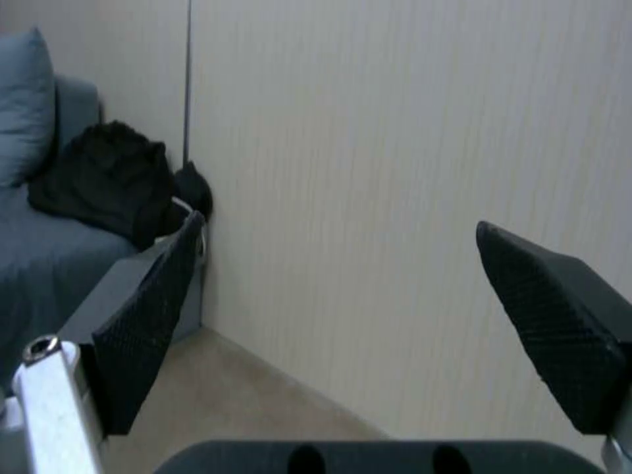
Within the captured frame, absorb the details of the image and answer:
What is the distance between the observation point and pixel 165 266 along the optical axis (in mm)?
96

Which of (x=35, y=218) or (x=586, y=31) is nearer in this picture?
(x=586, y=31)

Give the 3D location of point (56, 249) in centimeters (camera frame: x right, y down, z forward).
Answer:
(-51.6, 1.4, 64.0)

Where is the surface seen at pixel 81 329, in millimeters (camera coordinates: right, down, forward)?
(-55, 16, 75)

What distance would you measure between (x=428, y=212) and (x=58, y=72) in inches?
58.25

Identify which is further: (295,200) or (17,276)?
(295,200)

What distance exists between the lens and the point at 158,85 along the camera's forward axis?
3.328 feet

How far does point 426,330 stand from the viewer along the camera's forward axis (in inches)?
27.41

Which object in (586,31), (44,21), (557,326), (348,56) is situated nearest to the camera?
(557,326)

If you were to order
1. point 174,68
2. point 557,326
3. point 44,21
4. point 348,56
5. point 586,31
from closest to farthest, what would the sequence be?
1. point 557,326
2. point 586,31
3. point 348,56
4. point 174,68
5. point 44,21

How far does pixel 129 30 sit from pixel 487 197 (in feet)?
3.73

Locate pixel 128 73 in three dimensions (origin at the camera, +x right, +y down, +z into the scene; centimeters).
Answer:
(-63.0, -42.4, 107.9)

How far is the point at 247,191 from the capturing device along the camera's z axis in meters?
0.89

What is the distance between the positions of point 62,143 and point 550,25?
4.469 ft

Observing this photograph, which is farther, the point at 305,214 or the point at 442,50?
the point at 305,214

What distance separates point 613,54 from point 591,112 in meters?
0.07

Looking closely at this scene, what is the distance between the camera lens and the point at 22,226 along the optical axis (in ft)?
2.32

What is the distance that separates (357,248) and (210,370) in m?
0.47

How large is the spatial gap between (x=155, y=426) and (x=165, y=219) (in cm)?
37.9

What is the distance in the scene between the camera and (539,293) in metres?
0.09

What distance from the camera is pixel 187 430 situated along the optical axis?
706 mm

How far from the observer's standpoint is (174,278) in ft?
0.33

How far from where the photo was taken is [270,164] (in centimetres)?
84.8
